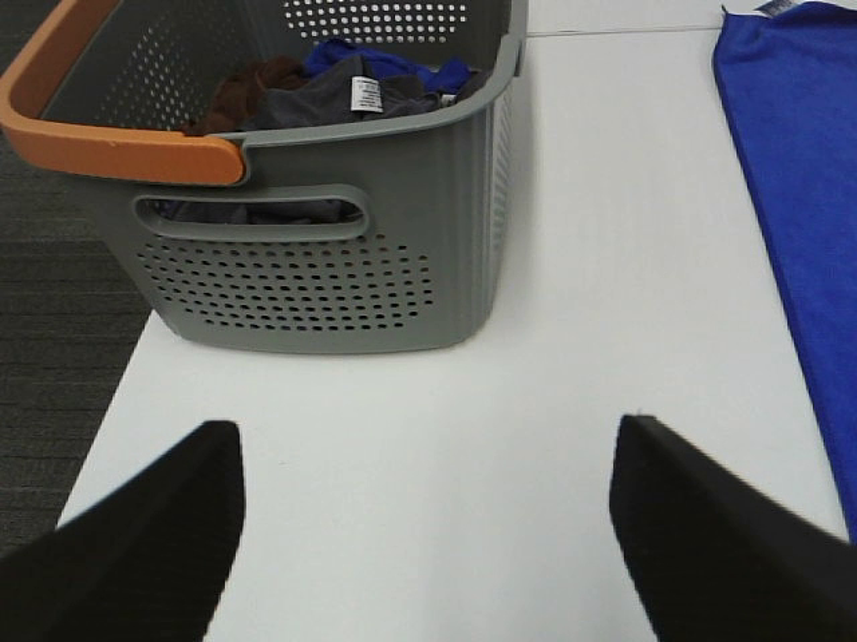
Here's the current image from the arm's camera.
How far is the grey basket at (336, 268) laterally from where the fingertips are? 4.6 cm left
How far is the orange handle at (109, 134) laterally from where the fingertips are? 14.1 cm left
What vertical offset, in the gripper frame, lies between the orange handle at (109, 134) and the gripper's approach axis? 3.2 cm up
